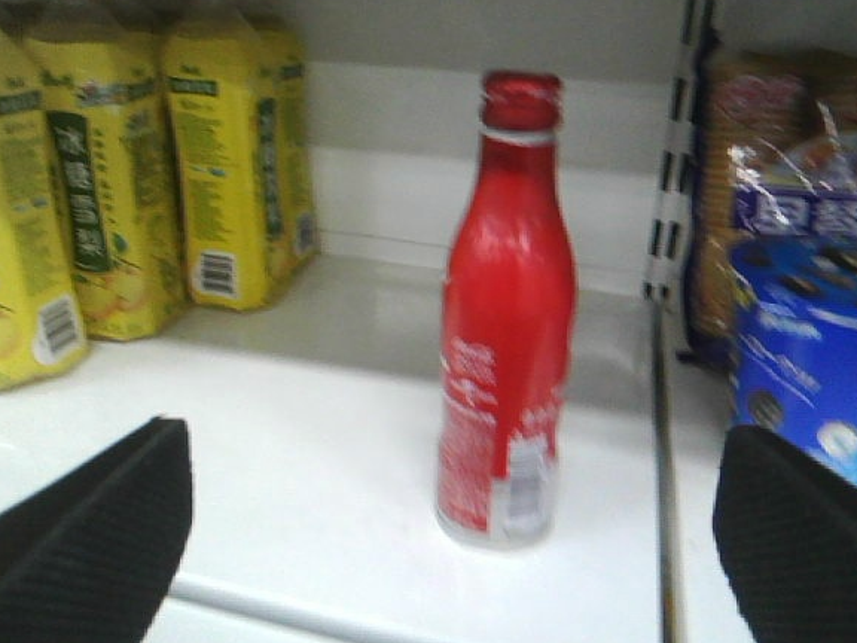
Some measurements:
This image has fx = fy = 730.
The distance separating the yellow label at pixel (34, 322) from the fingertips is 13.7 inches.
